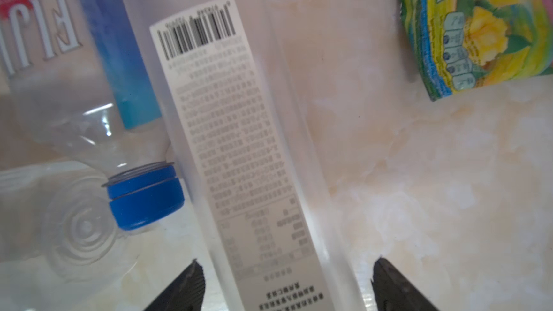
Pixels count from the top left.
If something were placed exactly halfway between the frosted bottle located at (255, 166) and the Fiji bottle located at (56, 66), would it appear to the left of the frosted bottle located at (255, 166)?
Yes
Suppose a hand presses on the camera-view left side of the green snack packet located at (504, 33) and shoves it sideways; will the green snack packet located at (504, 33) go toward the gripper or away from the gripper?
Away from the gripper
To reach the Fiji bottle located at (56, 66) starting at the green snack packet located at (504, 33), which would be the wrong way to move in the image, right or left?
Right
